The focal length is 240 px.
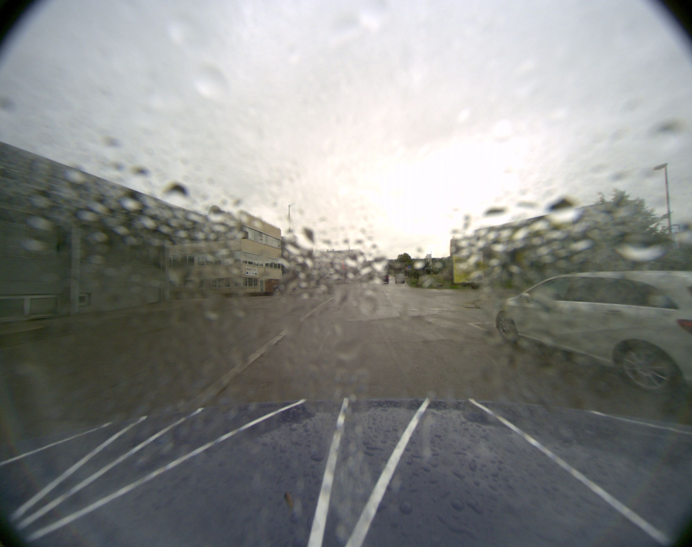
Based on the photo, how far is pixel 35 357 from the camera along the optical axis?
5.42 meters

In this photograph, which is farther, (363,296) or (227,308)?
(363,296)

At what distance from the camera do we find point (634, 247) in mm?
12373

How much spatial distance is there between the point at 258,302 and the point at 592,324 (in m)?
15.4

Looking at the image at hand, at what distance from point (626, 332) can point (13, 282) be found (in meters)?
18.3

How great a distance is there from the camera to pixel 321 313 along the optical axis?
10.7 metres

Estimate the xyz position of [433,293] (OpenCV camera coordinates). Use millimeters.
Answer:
(8486, 1699, 24053)

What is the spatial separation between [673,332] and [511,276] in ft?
126

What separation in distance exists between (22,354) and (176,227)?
11.3 metres

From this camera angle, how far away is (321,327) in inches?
311

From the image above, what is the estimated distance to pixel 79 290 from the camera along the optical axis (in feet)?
38.0

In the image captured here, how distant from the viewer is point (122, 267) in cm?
1361

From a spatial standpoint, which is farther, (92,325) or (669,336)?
(92,325)

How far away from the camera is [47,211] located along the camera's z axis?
10.8m

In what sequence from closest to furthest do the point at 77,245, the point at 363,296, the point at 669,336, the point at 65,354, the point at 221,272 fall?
the point at 669,336, the point at 65,354, the point at 77,245, the point at 363,296, the point at 221,272

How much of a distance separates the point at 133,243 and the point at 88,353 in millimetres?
11615

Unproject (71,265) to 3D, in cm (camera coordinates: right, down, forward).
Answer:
(-1298, -52, 1142)

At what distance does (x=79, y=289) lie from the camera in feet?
38.0

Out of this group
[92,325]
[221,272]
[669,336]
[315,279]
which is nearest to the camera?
[669,336]

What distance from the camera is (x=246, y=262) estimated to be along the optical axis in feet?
112

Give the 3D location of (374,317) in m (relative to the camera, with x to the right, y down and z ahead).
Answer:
(1.18, 1.78, 10.40)

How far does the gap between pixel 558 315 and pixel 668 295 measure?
1.37 m

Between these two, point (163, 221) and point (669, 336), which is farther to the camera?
point (163, 221)
